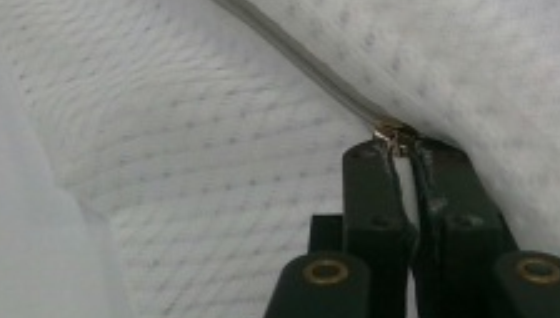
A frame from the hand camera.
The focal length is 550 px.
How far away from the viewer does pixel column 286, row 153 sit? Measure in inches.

5.3 inches

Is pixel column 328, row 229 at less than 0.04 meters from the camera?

No

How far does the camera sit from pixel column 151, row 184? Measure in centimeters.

14.9 centimeters

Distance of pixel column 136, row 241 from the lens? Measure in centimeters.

14.4 centimeters

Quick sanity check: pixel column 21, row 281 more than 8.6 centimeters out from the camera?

Yes

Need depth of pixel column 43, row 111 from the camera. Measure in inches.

7.2 inches

